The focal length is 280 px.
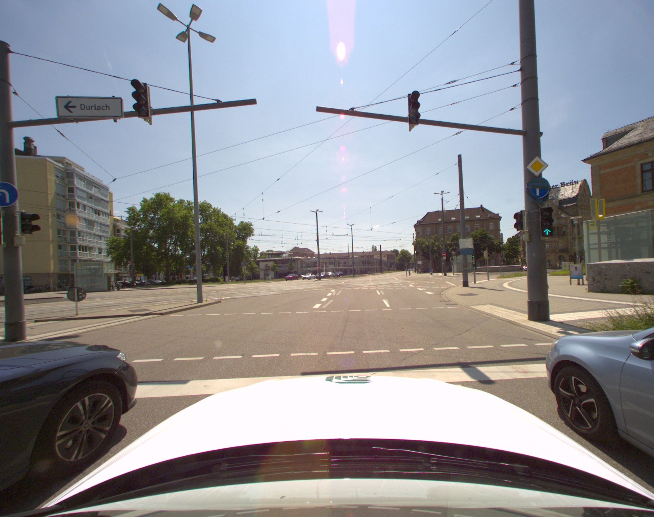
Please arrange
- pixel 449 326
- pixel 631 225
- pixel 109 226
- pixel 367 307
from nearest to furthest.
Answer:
pixel 449 326 < pixel 367 307 < pixel 631 225 < pixel 109 226

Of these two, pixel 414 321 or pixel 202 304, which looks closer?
pixel 414 321

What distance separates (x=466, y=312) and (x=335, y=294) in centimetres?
1026

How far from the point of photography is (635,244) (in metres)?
16.0

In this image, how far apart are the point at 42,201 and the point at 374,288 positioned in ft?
199

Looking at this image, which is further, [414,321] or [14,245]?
[14,245]

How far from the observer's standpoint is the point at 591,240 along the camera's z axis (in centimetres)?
1817

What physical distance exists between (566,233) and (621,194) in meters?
68.1

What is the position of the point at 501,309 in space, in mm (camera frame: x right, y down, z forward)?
(6463, 1852, 9725)

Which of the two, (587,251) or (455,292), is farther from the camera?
(587,251)

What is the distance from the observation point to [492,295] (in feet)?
45.6

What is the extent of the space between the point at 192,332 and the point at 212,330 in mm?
514

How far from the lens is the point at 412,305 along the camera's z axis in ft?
40.0

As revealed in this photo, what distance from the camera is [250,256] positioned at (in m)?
78.6

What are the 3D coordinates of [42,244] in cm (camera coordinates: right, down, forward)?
(-4821, -226, 5061)

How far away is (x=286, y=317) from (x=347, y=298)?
6.79 meters

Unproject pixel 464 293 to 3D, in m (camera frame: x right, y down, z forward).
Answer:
(8.35, 2.10, 16.16)

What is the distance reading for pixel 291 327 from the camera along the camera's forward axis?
7.86 m

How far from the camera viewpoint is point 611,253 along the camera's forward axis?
17.1 m

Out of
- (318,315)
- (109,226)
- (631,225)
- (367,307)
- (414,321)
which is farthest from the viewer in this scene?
(109,226)

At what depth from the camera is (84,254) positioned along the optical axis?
57.6 meters

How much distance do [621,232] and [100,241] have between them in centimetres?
8190

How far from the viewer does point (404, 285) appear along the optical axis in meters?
24.7
